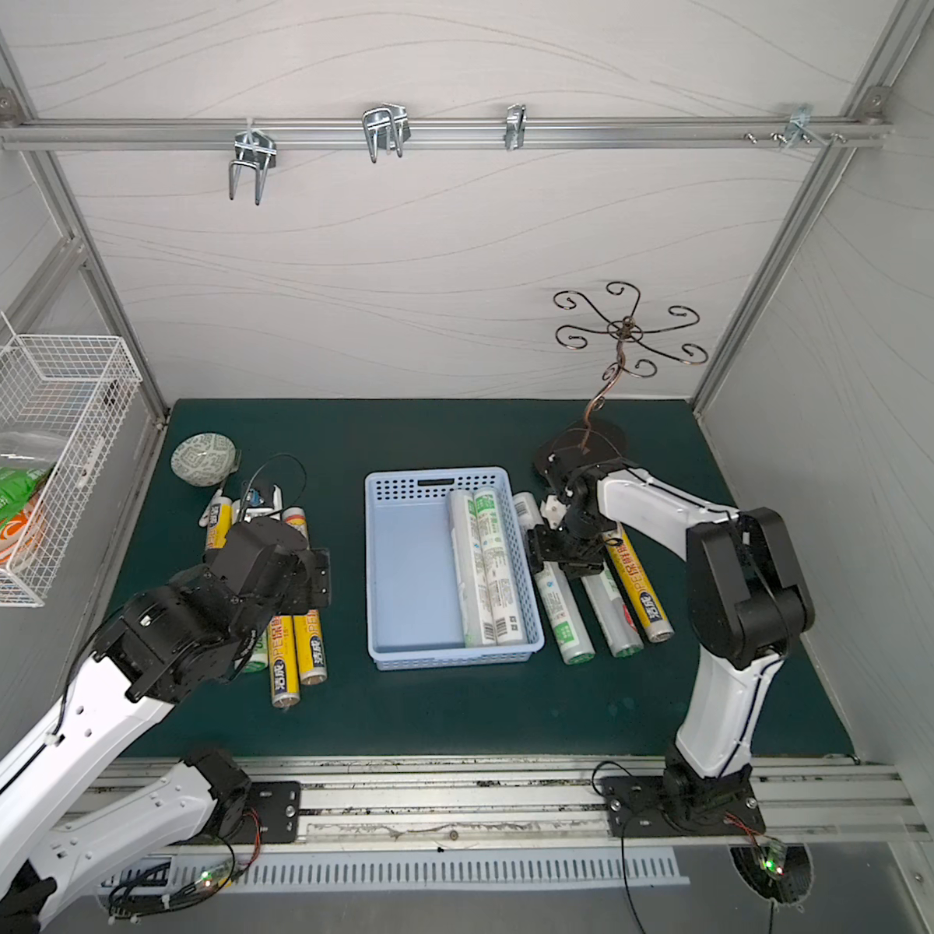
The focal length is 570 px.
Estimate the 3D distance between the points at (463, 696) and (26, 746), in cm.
58.9
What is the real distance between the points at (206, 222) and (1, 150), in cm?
27.9
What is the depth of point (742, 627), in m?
0.519
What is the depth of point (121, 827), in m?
0.539
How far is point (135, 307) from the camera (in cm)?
105.4
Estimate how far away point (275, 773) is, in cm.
82.4
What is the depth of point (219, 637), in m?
0.454
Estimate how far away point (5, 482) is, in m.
0.591
